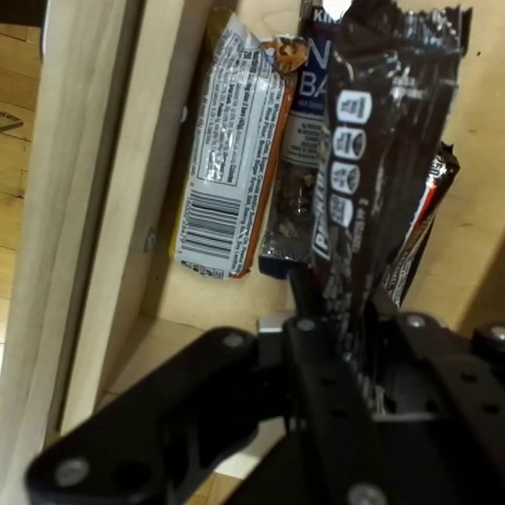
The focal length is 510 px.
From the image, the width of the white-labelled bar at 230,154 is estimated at 0.039 meters.
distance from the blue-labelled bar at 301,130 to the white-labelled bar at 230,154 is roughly 0.035 meters
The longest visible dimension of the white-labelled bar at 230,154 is 0.115 meters.
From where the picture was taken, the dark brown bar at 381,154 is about 0.114 meters away.
